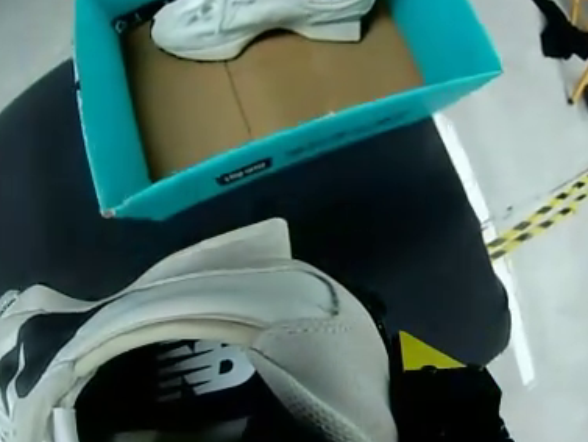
| depth at the spot at x=504, y=113 | 124 cm |
| nearer item, the spot at x=576, y=424 vs the spot at x=95, y=236 | the spot at x=95, y=236 |
| the spot at x=454, y=345 depth value | 42 cm |
